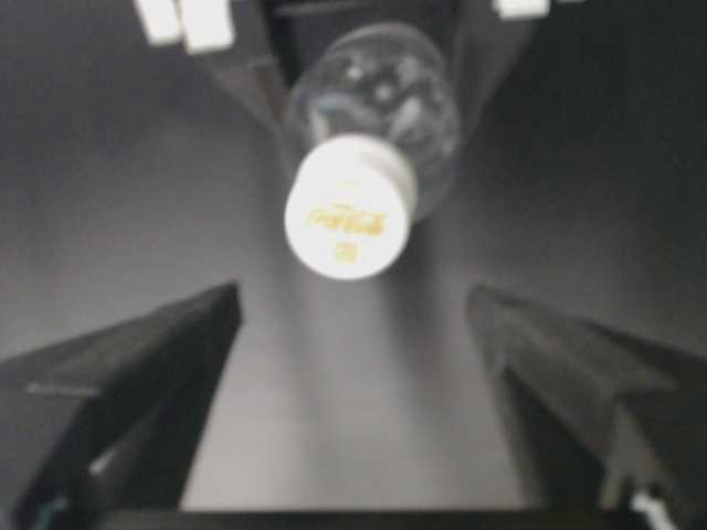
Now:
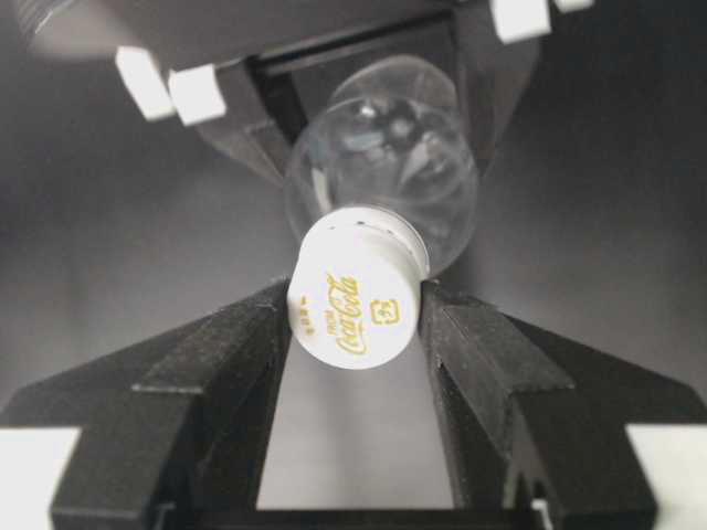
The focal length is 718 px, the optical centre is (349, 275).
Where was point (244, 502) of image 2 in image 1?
on the gripper
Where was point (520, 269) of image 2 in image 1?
[475, 248]
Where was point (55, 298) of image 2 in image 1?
[14, 238]
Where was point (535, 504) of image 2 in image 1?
on the gripper
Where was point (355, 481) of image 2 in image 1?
[296, 447]
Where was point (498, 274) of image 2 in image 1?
[454, 251]
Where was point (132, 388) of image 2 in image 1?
on the gripper
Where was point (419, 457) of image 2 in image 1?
[361, 427]
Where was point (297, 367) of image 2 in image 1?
[252, 327]
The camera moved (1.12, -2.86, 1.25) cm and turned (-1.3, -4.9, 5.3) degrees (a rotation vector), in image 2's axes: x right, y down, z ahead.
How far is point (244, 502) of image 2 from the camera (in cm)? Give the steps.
In image 1: it moves with the camera, so can't triangulate
Estimated depth ≈ 12.5 cm
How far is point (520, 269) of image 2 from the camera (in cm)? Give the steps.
In image 1: (475, 248)
Lens distortion: small
With the camera's turn undone = (475, 248) rotated by (1.3, 4.9, -5.3) degrees = (536, 216)
Parallax in y = 216 - 269 = -53 px
Pixels from centre = 216 - 275 = -59 px
Depth = (focal length · move down - pixels from centre · move ahead) / parallax = (718 · (-2.86) - (-59) · 1.25) / (-53) = (-2053.48 - (-73.75)) / (-53) = -1979.73 / (-53) = 37.4 cm
